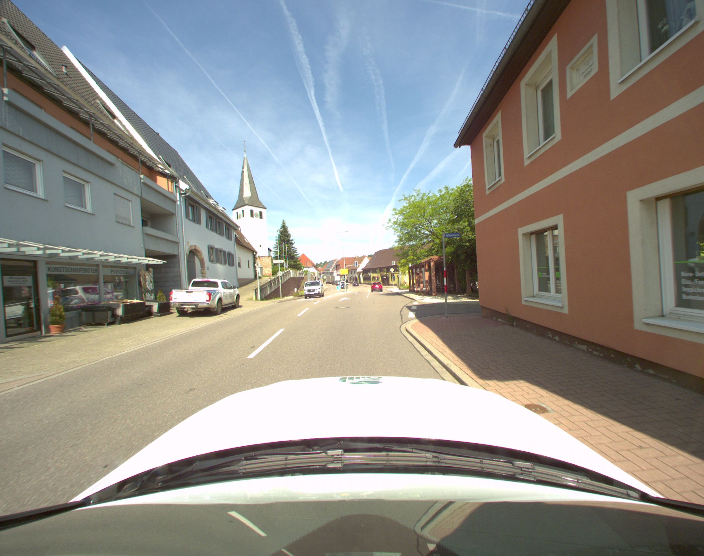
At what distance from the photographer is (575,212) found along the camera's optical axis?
13.9ft

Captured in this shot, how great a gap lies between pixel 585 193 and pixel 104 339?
11996mm

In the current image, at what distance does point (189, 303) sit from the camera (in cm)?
1202

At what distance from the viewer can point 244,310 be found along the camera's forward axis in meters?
14.5

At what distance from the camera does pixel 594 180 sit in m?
3.83

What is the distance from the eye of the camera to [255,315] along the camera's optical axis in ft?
41.1

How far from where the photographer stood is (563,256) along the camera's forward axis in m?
4.59

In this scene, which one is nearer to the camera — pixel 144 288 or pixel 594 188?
pixel 594 188

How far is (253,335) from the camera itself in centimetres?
727

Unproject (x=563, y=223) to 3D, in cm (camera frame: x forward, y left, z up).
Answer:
(453, -356, 89)

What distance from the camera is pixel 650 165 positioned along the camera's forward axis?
9.97 ft

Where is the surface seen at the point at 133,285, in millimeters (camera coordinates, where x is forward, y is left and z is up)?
(13087, 11088, -436)

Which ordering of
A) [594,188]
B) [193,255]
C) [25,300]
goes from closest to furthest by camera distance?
[594,188] → [25,300] → [193,255]

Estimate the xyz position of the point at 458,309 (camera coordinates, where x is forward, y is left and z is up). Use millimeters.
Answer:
(11518, -4460, -1421)

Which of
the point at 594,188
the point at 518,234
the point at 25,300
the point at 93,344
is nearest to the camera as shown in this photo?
the point at 594,188

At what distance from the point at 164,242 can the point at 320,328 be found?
13.2 m

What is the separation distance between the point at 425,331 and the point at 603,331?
3.48m

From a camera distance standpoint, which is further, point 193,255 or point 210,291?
point 193,255

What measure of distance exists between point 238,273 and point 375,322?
26853 millimetres

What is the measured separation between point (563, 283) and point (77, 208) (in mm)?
15284

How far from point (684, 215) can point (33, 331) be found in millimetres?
16220

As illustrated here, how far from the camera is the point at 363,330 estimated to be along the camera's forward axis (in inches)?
298

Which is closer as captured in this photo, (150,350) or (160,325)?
(150,350)
